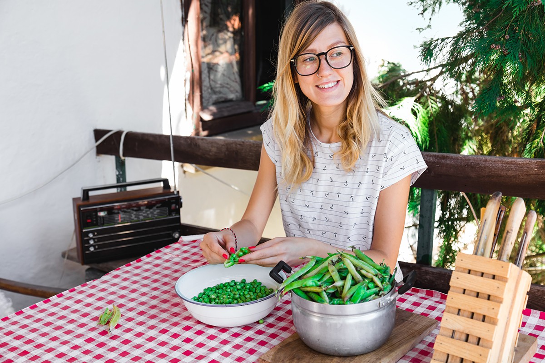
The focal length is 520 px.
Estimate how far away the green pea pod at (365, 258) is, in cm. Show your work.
Edge pixels: (351, 247), (381, 268)
Actual size ~ 8.0 cm
Size in pixels = sqrt((381 - 351)**2 + (268 - 247)**2) = 37 px
Depth = focal length * actual size / size in pixels = 520 * 8.0 / 37 = 112.4 cm
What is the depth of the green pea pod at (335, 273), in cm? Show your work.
Edge pixels: (329, 263), (337, 281)
Actual size ~ 4.1 cm
Size in pixels = sqrt((337 - 329)**2 + (281 - 263)**2) = 20 px
Depth = focal length * actual size / size in pixels = 520 * 4.1 / 20 = 106.6 cm
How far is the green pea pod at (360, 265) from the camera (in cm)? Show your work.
Edge pixels: (342, 254), (377, 273)
Actual size ~ 8.4 cm
Size in pixels = sqrt((377 - 342)**2 + (273 - 254)**2) = 40 px
Depth = focal length * actual size / size in pixels = 520 * 8.4 / 40 = 109.2 cm
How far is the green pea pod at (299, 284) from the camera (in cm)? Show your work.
Edge pixels: (283, 289), (318, 282)
Actual size ~ 7.4 cm
Size in pixels = sqrt((318 - 283)**2 + (289 - 282)**2) = 36 px
Depth = focal length * actual size / size in pixels = 520 * 7.4 / 36 = 106.9 cm
